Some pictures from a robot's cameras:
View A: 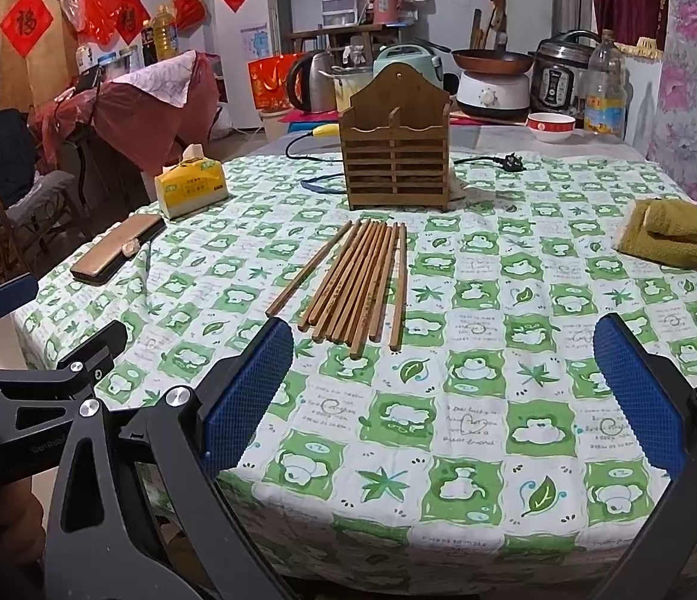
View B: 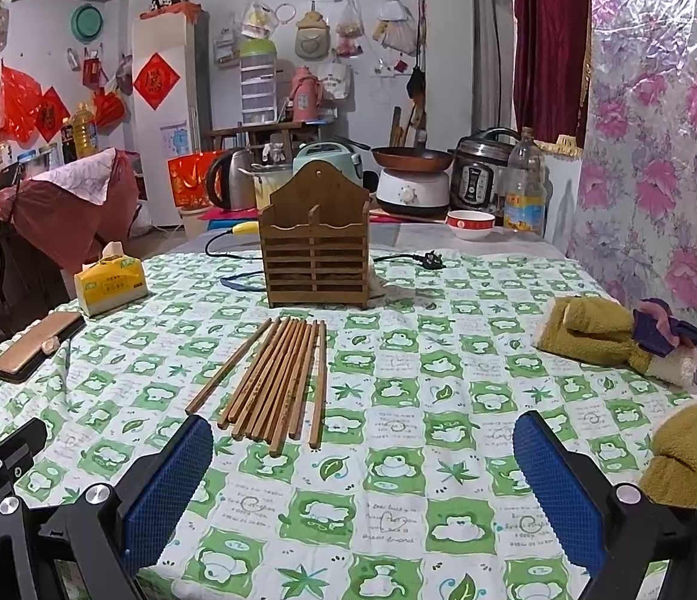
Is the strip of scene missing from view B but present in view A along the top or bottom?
Bottom.

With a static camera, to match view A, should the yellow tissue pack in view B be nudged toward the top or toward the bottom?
Toward the top.

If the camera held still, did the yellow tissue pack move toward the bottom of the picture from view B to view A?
No.

